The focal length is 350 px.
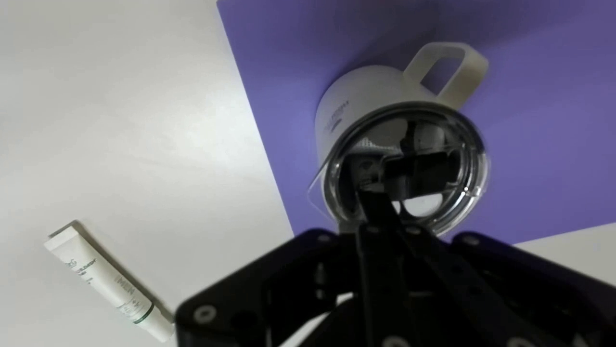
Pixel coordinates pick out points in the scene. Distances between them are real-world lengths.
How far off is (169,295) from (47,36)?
247 mm

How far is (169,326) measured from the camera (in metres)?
0.079

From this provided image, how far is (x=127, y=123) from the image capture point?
0.892 ft

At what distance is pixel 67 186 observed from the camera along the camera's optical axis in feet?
0.967

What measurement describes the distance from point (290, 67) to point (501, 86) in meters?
0.163

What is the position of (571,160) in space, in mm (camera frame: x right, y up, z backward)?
(224, 13, -303)

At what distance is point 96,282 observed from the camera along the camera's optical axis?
320 mm

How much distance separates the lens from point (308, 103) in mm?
272

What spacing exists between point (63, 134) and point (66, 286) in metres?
0.163

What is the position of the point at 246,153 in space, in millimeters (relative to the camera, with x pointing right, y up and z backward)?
(-53, 18, -288)

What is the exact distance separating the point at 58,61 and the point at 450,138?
0.266 m

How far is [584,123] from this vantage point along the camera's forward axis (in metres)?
0.288

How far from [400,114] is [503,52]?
141mm

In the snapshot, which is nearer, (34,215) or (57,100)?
(57,100)

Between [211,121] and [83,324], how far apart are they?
0.271m

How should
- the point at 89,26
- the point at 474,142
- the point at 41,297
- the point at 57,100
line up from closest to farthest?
the point at 474,142 → the point at 89,26 → the point at 57,100 → the point at 41,297

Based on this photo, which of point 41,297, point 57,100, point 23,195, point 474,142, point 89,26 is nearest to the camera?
point 474,142

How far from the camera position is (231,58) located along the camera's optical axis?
25.3cm

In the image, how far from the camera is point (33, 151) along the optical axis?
279 mm

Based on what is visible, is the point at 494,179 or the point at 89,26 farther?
the point at 494,179

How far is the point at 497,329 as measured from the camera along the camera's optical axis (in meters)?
0.074

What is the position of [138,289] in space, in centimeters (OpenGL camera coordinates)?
(-17.1, -11.3, -35.1)

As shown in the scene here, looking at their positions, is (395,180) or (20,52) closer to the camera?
(395,180)
